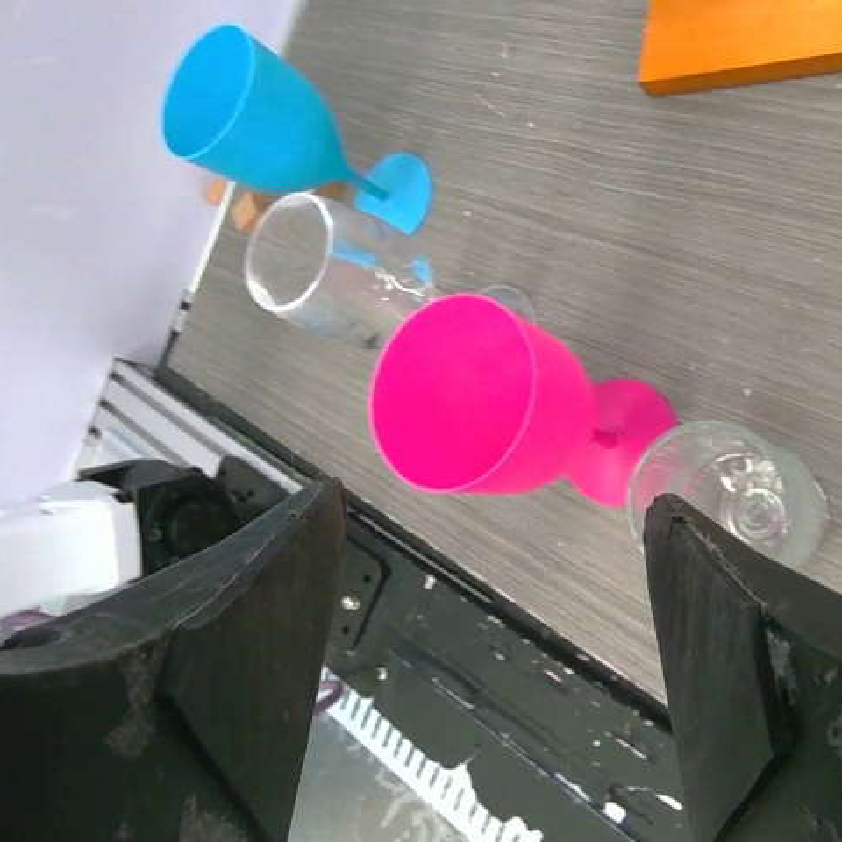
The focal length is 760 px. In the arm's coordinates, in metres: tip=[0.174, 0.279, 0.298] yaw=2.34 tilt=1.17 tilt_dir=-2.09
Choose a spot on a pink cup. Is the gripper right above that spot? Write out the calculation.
Pink cup: at (483, 393)
Where the gripper would land: (809, 554)
Offset right in the picture ≈ -0.119 m
Offset up in the picture ≈ 0.075 m
Picture right, in the arm's axes = (cos(yaw), sin(yaw)) = (cos(2.34), sin(2.34)) = (-0.696, 0.718)
Picture up, in the arm's axes = (-sin(yaw), cos(yaw)) = (-0.718, -0.696)
Move = offset right * picture right + offset up * picture up = -0.119 * (-0.696, 0.718) + 0.075 * (-0.718, -0.696) = (0.029, -0.138) m
Goal = tip + move = (0.174, 0.279) + (0.029, -0.138) = (0.203, 0.141) m
Distance to move = sqrt(0.029^2 + (-0.138)^2) = 0.141 m
Lined up (within 0.02 m)? 0.141 >= 0.02, so no
